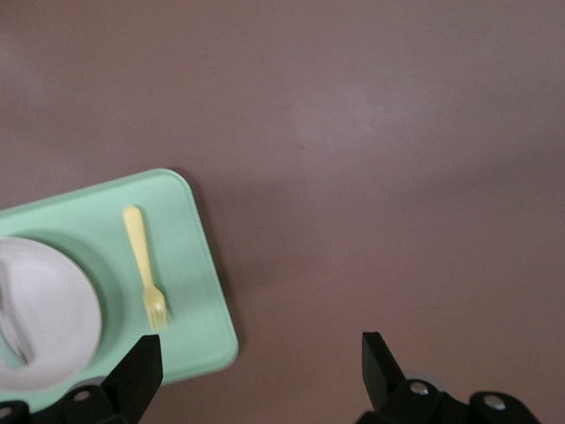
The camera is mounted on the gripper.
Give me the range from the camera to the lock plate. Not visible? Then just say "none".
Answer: none
Give the pixel coordinates of the plate. Not visible? Then just say "none".
Answer: <48, 309>
